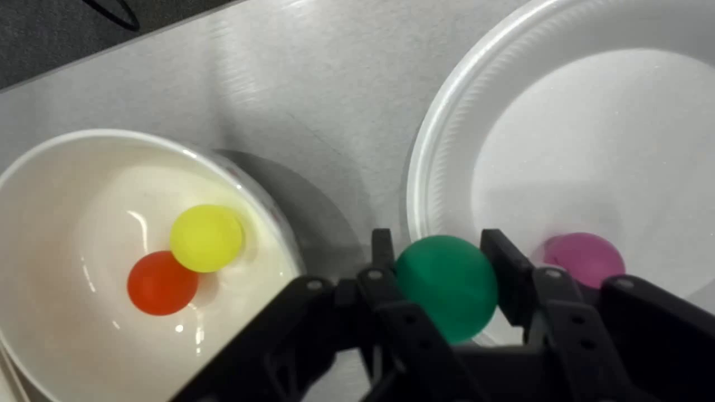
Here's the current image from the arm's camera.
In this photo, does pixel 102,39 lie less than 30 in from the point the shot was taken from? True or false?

False

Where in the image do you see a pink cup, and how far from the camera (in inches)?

I can't spot any pink cup.

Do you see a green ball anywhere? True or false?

True

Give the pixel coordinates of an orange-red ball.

162,283

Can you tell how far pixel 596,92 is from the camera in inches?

About 8.6 in

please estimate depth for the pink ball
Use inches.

About 8.8 in

